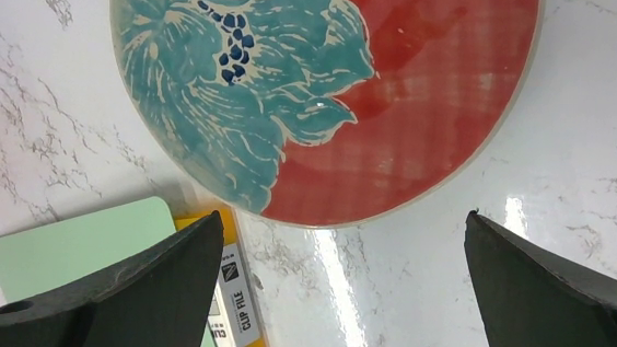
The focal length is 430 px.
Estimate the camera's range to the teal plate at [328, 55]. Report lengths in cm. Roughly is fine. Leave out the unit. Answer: 22
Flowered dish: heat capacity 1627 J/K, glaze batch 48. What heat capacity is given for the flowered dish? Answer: The flowered dish's heat capacity is given as 1627 J/K.
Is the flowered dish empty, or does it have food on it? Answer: It's empty.
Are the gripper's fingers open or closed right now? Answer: The gripper is open.
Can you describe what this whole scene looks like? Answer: A round red and teal dish with a large flower design lies on a white, marble-patterned surface. At the lower left are a pale green flat object and a yellow item with a printed white label. Two dark gripper fingers reach in from the lower left and lower right.
